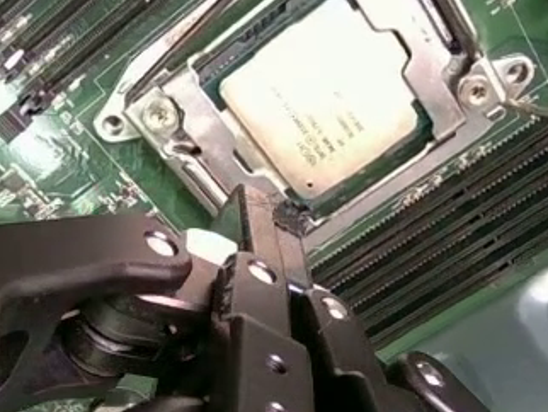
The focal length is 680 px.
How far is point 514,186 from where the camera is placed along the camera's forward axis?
0.20 m

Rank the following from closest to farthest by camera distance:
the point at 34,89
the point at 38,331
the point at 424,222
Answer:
1. the point at 38,331
2. the point at 34,89
3. the point at 424,222

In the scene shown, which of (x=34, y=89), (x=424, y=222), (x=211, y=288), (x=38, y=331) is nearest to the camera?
(x=38, y=331)

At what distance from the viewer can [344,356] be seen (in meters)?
0.11

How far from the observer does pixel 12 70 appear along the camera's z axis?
167 millimetres

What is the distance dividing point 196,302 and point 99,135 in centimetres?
8.3

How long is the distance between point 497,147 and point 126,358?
135 millimetres

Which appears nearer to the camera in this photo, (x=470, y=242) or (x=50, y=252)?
(x=50, y=252)

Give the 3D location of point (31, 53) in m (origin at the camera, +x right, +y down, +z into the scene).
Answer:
(-0.061, -0.038, 0.168)

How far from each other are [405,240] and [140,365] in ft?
0.39

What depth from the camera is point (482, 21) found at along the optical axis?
184mm

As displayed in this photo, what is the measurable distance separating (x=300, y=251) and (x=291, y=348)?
0.158ft

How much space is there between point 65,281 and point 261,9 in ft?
0.33

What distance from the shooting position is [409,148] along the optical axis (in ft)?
0.64

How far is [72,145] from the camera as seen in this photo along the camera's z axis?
0.18m

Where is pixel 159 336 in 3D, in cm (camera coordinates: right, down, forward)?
(-1.9, 2.2, 11.0)

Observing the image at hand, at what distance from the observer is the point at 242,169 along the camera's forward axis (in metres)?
0.18

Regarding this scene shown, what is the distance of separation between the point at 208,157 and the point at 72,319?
85mm

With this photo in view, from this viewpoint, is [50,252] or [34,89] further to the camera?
[34,89]

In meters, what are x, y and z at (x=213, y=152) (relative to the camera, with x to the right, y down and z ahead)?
(-0.016, -0.014, 0.181)

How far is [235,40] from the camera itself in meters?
0.17

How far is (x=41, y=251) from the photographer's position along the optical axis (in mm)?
92

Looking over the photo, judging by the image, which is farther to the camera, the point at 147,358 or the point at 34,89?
the point at 34,89
